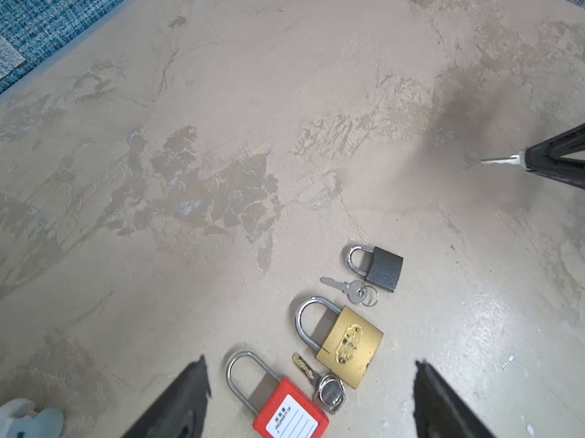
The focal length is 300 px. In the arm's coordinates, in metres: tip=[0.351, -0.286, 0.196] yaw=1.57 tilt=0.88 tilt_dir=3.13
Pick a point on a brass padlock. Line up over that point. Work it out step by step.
Brass padlock: at (349, 348)
Spot straight below the gripper: (303, 361)
Gap right in the picture ≈ 0.037 m
Gap up in the picture ≈ 0.009 m
Picture right, in the arm's axes = (cos(yaw), sin(yaw)) = (cos(1.57), sin(1.57)) = (0.001, 1.000)
Picture up, in the arm's axes = (-sin(yaw), cos(yaw)) = (-1.000, 0.001)
Move = gap right × picture right + gap up × picture up = 0.037 × (0.001, 1.000) + 0.009 × (-1.000, 0.001) = (-0.009, 0.037) m
Target = tip + move = (0.351, -0.286) + (-0.009, 0.037) = (0.342, -0.249) m
Length of the move = √((-0.009)² + 0.037²) = 0.038 m
Already lined up (within 0.02 m)? 0.038 ≥ 0.02, so no
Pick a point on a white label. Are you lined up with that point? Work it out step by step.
White label: at (292, 429)
Spot straight below the gripper: (303, 361)
Gap right in the picture ≈ -0.008 m
Gap up in the picture ≈ -0.042 m
Picture right, in the arm's axes = (cos(yaw), sin(yaw)) = (cos(1.57), sin(1.57)) = (0.001, 1.000)
Picture up, in the arm's axes = (-sin(yaw), cos(yaw)) = (-1.000, 0.001)
Move = gap right × picture right + gap up × picture up = -0.008 × (0.001, 1.000) + (-0.042) × (-1.000, 0.001) = (0.042, -0.008) m
Target = tip + move = (0.351, -0.286) + (0.042, -0.008) = (0.393, -0.294) m
Length of the move = √(0.042² + (-0.008)²) = 0.043 m
Lined up (within 0.02 m)? 0.043 ≥ 0.02, so no
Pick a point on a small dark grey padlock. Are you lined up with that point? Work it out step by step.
Small dark grey padlock: at (384, 266)
Spot straight below the gripper: (303, 361)
Gap right in the picture ≈ 0.074 m
Gap up in the picture ≈ 0.074 m
Picture right, in the arm's axes = (cos(yaw), sin(yaw)) = (cos(1.57), sin(1.57)) = (0.001, 1.000)
Picture up, in the arm's axes = (-sin(yaw), cos(yaw)) = (-1.000, 0.001)
Move = gap right × picture right + gap up × picture up = 0.074 × (0.001, 1.000) + 0.074 × (-1.000, 0.001) = (-0.074, 0.074) m
Target = tip + move = (0.351, -0.286) + (-0.074, 0.074) = (0.277, -0.212) m
Length of the move = √((-0.074)² + 0.074²) = 0.105 m
Lined up (within 0.02 m)? 0.105 ≥ 0.02, so no
